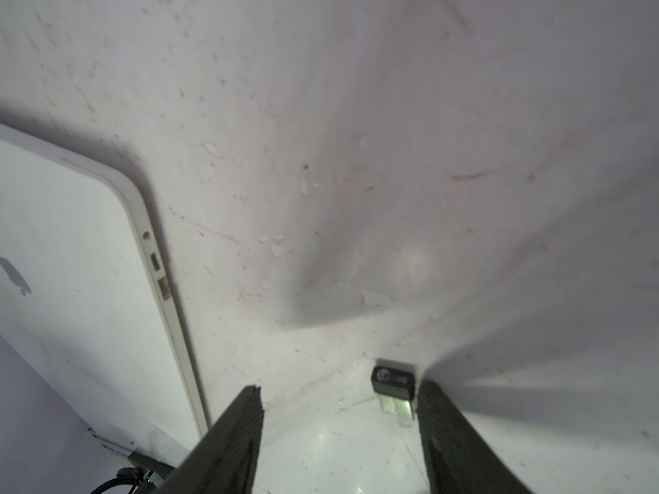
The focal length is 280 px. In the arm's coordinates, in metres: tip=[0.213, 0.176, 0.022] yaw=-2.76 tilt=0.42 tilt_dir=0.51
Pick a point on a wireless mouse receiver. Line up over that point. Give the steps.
Wireless mouse receiver: pixel (392, 380)
Where the gripper would land: (354, 366)
Error right in the picture ≈ 0.016 m
Error up in the picture ≈ 0.004 m
Picture right, in the arm's axes = (cos(yaw), sin(yaw)) = (cos(-2.76), sin(-2.76)) = (-0.928, -0.372)
Picture up, in the arm's axes = (-sin(yaw), cos(yaw)) = (0.372, -0.928)
Move = error right * picture right + error up * picture up = 0.016 * (-0.928, -0.372) + 0.004 * (0.372, -0.928) = (-0.013, -0.010) m
Goal = tip + move = (0.213, 0.176) + (-0.013, -0.010) = (0.200, 0.166) m
Distance to move = sqrt((-0.013)^2 + (-0.010)^2) = 0.016 m
Already lined up (within 0.02 m)? 0.016 < 0.02, so yes
